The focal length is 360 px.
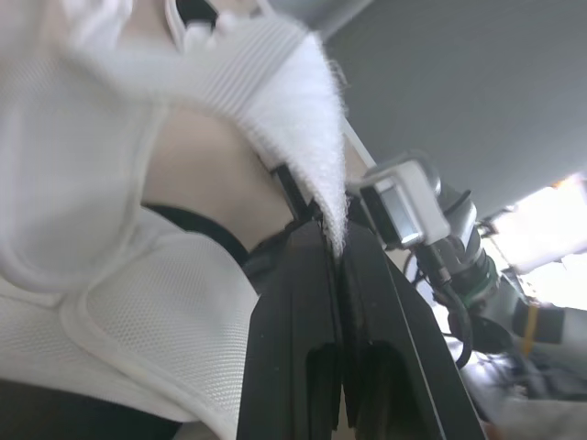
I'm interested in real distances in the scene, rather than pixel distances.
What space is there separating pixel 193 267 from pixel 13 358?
0.208 ft

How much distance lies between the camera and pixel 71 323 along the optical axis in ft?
0.354

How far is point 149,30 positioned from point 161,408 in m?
0.346

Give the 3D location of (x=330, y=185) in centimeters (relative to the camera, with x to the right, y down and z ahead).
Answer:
(0.7, -0.7, 7.4)

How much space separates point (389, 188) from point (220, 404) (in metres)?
0.129

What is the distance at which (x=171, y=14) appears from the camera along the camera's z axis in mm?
351

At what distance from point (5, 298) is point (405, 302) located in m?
0.111

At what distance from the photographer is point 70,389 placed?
4.14 inches

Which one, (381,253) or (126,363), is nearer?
(381,253)

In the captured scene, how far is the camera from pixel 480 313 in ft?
1.230

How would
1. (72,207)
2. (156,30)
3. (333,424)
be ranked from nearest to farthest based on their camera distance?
(333,424), (72,207), (156,30)

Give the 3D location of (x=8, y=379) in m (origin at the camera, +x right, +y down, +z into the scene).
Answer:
(-0.085, 0.048, 0.105)

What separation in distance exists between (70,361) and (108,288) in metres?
0.023

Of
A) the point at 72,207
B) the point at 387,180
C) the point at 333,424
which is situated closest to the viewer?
the point at 333,424

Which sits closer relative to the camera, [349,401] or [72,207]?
[349,401]

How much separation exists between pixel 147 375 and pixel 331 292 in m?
0.078

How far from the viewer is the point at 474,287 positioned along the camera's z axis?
0.333 meters

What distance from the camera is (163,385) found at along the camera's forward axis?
0.364 ft

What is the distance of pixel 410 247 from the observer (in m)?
0.204

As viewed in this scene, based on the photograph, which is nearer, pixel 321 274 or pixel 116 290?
pixel 321 274

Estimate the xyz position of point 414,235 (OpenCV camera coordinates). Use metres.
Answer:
(0.063, 0.009, 0.191)

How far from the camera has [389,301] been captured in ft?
0.204

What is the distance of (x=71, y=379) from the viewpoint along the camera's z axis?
10.5 cm
